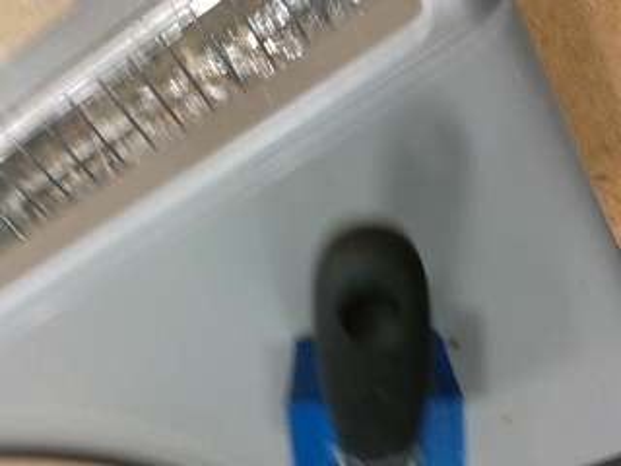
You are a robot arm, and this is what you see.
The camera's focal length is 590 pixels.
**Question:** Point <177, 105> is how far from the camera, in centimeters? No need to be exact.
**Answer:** roughly 34 centimeters

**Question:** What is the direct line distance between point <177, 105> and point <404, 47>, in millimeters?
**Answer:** roughly 211 millimeters

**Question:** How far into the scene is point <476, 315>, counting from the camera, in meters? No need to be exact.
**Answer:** roughly 0.20 meters

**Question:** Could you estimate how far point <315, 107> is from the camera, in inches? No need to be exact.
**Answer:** roughly 6 inches

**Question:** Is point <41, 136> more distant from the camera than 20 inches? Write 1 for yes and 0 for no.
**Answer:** 0

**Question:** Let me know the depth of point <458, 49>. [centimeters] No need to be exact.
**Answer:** roughly 15 centimeters

